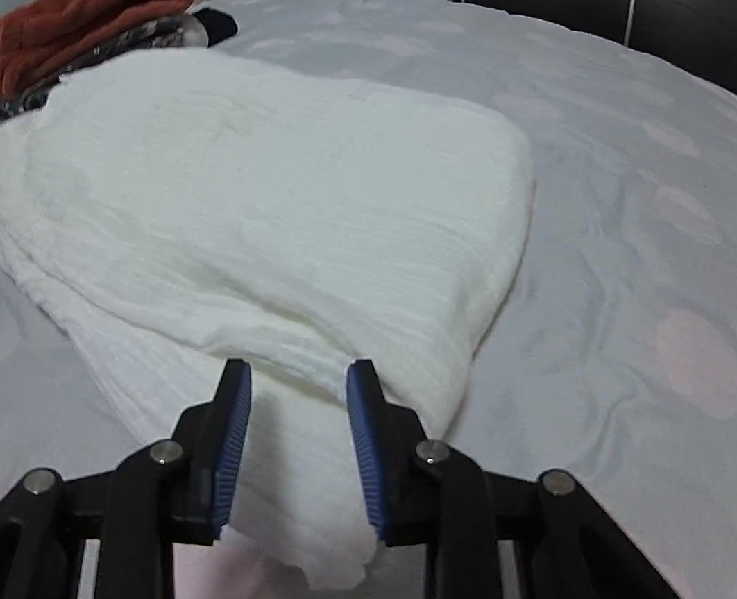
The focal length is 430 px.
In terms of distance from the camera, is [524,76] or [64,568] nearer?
[64,568]

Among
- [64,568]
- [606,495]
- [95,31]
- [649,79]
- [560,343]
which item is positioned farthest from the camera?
[649,79]

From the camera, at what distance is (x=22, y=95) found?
317 millimetres

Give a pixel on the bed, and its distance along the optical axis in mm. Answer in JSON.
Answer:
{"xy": [652, 207], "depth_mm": 282}

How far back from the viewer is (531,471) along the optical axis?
0.538 ft

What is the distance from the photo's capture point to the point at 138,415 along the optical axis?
0.533 ft

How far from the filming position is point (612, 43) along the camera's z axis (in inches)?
23.90

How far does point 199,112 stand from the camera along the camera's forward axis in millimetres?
264

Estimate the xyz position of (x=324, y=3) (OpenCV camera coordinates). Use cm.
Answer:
(-6.6, -57.8, 69.6)

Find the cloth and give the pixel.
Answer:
(264, 207)

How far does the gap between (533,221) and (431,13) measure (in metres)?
0.583

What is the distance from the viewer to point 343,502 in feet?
0.446

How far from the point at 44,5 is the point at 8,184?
0.308 m

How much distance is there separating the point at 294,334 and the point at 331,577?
3.75 inches

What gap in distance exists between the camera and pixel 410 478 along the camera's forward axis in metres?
0.081

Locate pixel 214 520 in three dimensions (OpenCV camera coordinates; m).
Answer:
(-0.026, 0.041, 0.067)

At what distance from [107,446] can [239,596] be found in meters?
0.090

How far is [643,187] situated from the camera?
299mm
